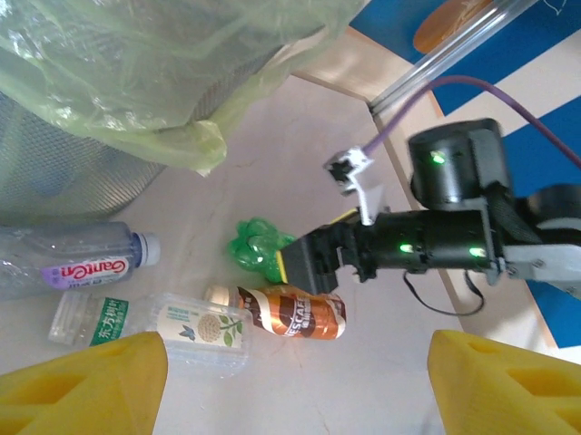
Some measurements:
[INFO] lateral correction for the pink label at (77,263): left
[INFO] the tall round grey-green bin at (54,168) fingertip range (cm): 23.2
[INFO] fingers to the green-and-white label at (110,321) forward along the tool axis (cm): 14.8
[INFO] the green-and-white label at (110,321) lateral side relative to the gripper: left
[INFO] the pink label at (77,263) along-axis offset from the fingertips (cm): 16.6
